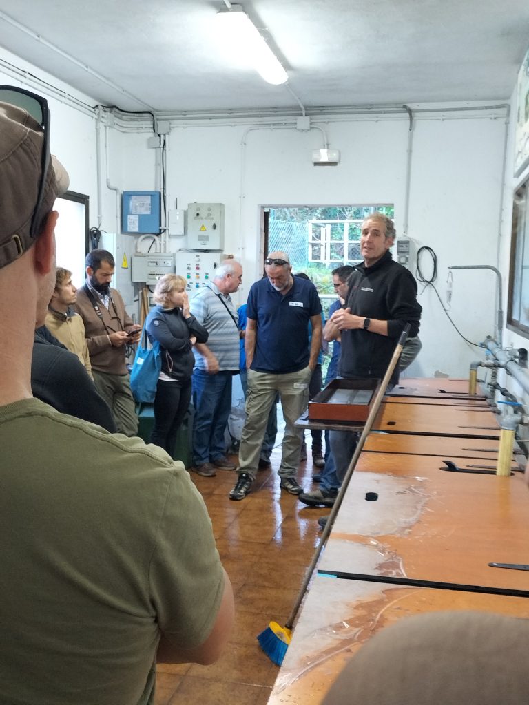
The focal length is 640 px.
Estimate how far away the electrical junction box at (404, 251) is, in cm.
582.4
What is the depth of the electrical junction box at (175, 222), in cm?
638.7
